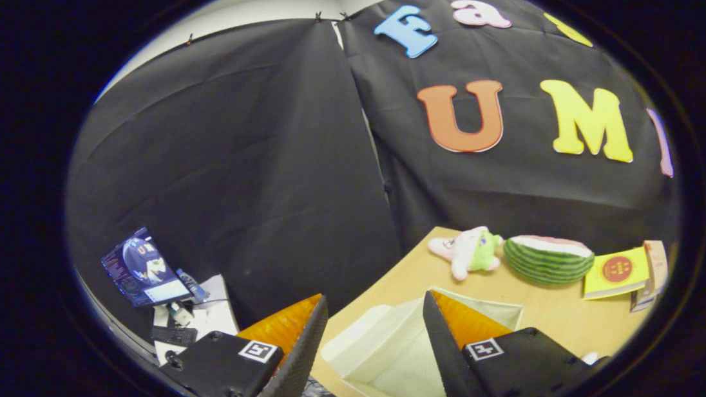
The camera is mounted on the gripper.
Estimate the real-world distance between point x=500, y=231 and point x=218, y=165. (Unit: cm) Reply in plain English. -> Point x=500, y=231 and point x=218, y=165 sit about 114.8cm from each other.
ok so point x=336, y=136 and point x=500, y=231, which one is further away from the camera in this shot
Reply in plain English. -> Of point x=336, y=136 and point x=500, y=231, the more distant from the viewpoint is point x=336, y=136.
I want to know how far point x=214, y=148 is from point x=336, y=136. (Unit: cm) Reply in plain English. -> The distance from point x=214, y=148 to point x=336, y=136 is 51.3cm.
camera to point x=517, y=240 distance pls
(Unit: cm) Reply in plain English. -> The distance from the camera to point x=517, y=240 is 45.1cm.
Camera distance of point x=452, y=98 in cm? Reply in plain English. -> In this image, the depth of point x=452, y=98 is roughly 59.5cm.
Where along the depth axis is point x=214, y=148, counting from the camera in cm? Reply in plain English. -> Point x=214, y=148 lies at roughly 65.6cm from the camera.
